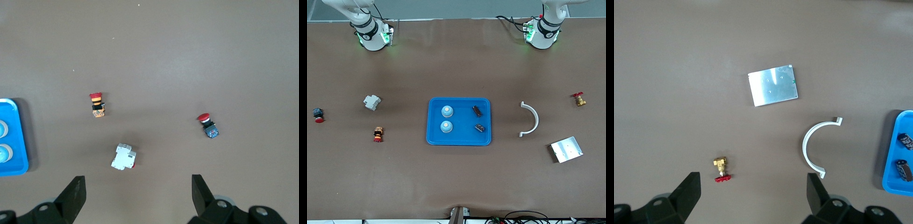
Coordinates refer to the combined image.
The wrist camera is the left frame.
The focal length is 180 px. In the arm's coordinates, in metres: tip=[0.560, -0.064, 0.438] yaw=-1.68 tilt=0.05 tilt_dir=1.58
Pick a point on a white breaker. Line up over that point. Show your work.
White breaker: at (123, 157)
Going straight down, the gripper lands at: (152, 114)
Error right in the image ≈ -0.094 m
Error up in the image ≈ -0.136 m
Image right, in the arm's axes = (cos(yaw), sin(yaw)) = (cos(-1.68), sin(-1.68)) = (-0.109, -0.994)
Image up, in the arm's axes = (-sin(yaw), cos(yaw)) = (0.994, -0.109)
Move = error right × image right + error up × image up = -0.094 × (-0.109, -0.994) + (-0.136) × (0.994, -0.109) = (-0.125, 0.108) m
Target = tip + move = (0.560, -0.064) + (-0.125, 0.108) = (0.435, 0.044) m
Distance to move = √((-0.125)² + 0.108²) = 0.165 m
Lined up before the move (within 0.02 m)? 0.165 ≥ 0.02, so no
